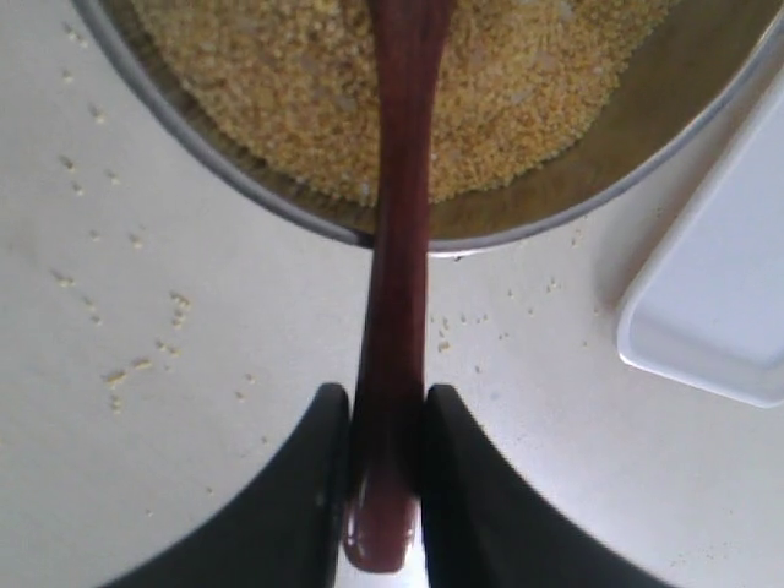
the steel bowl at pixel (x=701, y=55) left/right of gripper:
right
